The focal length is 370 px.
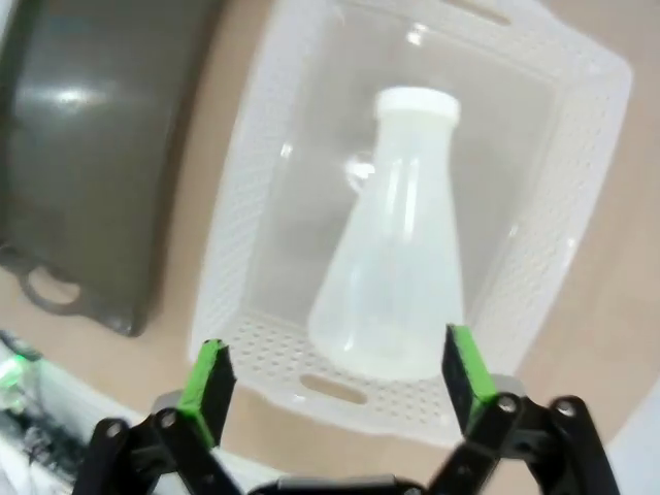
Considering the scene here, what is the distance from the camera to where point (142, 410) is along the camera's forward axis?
1.280ft

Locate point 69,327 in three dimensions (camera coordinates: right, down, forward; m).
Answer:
(-0.313, 0.085, 0.365)

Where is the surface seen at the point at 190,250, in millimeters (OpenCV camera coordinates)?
(-123, -6, 310)

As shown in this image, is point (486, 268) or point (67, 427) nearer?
point (486, 268)

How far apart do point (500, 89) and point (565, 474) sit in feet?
0.839

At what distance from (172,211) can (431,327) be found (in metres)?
0.229

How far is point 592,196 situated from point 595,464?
17.5 centimetres

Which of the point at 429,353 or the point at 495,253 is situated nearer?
the point at 429,353

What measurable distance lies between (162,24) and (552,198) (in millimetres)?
335

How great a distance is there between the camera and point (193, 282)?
1.049 feet

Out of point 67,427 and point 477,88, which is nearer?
point 477,88

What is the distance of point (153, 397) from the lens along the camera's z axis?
1.240 ft

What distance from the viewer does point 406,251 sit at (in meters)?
0.223

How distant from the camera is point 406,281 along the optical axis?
0.224 metres

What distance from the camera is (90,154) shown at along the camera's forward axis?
0.291 m

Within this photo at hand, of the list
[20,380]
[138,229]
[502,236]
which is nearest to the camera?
[502,236]

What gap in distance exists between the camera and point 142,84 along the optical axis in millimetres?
266

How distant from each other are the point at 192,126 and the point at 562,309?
0.351 metres

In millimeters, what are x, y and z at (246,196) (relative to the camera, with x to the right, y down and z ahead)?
(-57, -40, 245)

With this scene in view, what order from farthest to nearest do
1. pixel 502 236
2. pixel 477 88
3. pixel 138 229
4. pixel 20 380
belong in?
pixel 20 380 → pixel 138 229 → pixel 502 236 → pixel 477 88

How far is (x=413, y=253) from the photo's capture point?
0.729 feet

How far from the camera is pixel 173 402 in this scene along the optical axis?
0.335 feet

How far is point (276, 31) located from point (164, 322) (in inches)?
11.02
